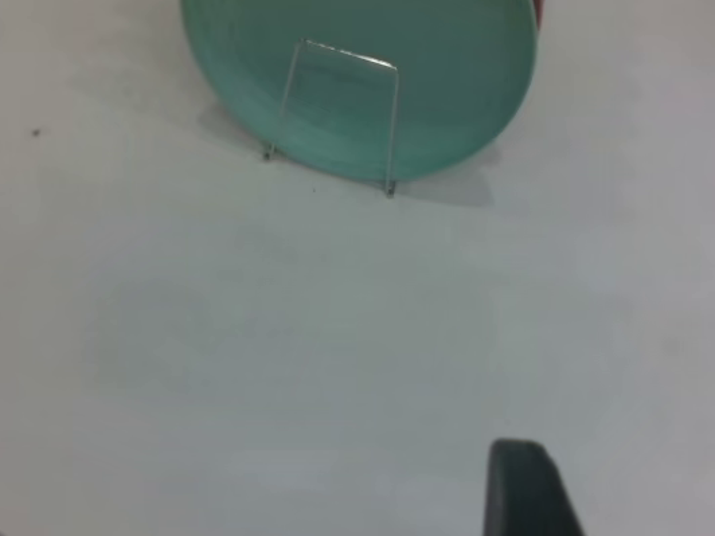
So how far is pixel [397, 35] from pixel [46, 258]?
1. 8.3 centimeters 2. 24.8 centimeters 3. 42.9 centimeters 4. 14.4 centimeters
2. 24.8 centimeters

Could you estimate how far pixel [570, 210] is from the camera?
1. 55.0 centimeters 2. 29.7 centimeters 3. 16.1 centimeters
1. 55.0 centimeters

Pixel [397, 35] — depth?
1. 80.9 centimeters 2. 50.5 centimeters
2. 50.5 centimeters

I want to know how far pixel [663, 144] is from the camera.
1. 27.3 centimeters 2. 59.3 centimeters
2. 59.3 centimeters

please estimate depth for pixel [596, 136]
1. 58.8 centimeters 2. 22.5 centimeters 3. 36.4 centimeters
1. 58.8 centimeters

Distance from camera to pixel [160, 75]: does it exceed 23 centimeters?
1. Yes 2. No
1. Yes

